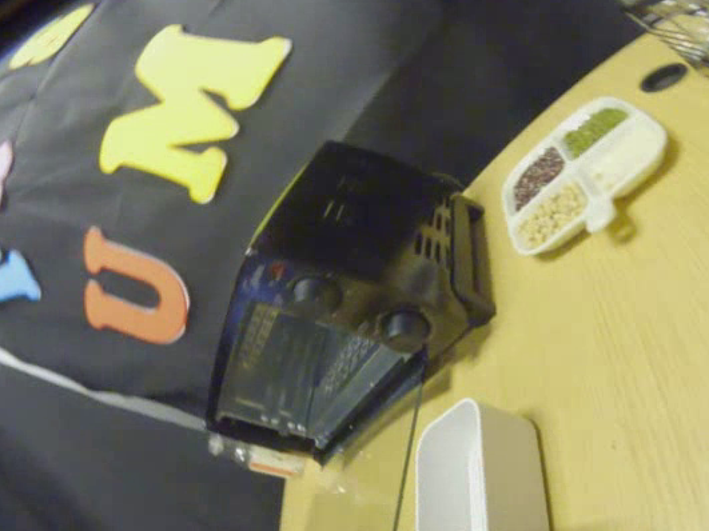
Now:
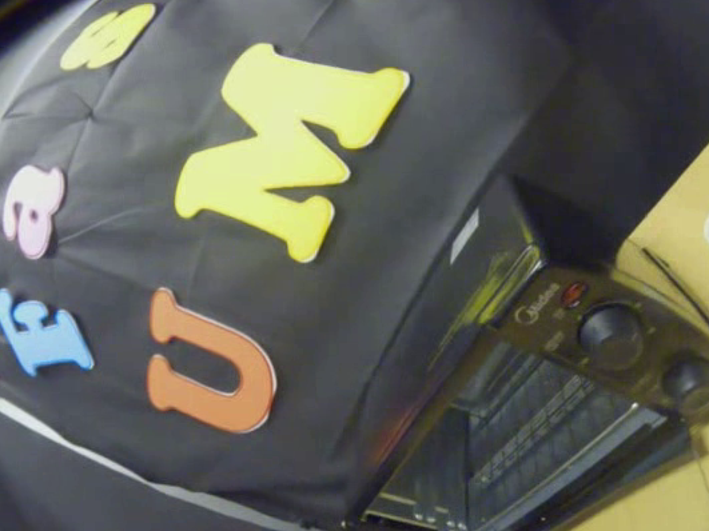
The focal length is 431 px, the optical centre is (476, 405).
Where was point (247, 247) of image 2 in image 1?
[158, 193]
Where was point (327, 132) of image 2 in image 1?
[219, 96]
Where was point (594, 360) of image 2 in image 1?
[303, 321]
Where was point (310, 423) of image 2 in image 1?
[216, 334]
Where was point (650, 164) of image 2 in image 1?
[517, 107]
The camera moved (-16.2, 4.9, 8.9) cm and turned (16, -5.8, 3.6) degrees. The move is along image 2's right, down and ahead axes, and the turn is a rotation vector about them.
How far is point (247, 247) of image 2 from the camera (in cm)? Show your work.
Same point in image 1: (158, 193)
Lens distortion: too large to triangulate
Estimated depth ≈ 55.2 cm
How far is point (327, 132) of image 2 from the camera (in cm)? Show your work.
Same point in image 1: (219, 96)
Lens distortion: too large to triangulate
Estimated depth ≈ 44.6 cm
